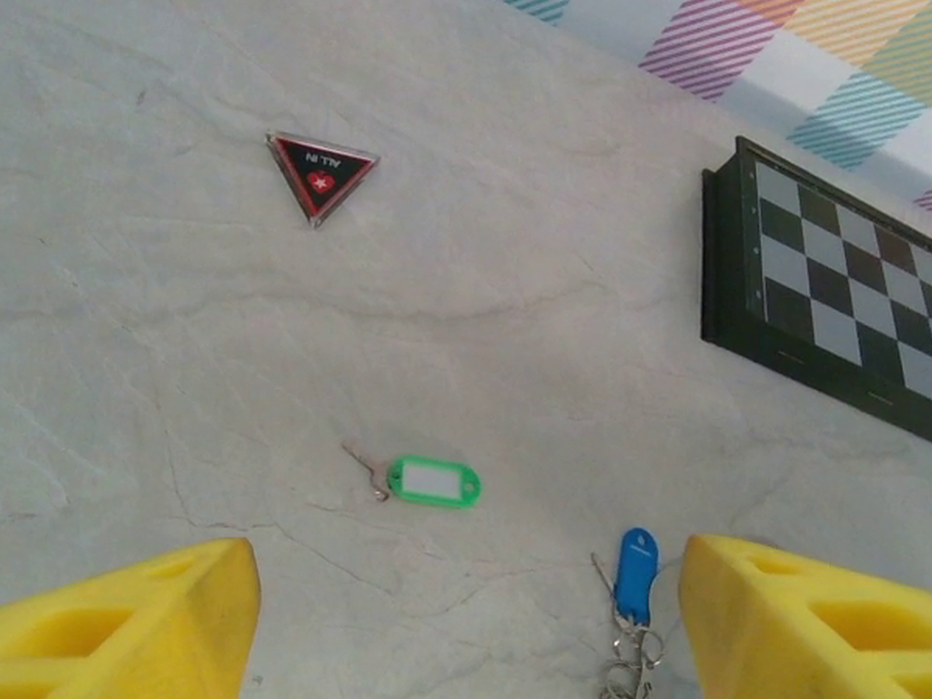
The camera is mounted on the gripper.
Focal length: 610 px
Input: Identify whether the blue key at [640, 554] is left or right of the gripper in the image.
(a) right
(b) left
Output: a
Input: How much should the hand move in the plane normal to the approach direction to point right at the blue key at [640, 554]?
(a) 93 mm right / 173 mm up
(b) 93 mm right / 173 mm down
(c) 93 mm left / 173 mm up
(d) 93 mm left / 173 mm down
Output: b
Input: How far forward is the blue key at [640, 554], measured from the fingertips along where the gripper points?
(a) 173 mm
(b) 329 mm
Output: a
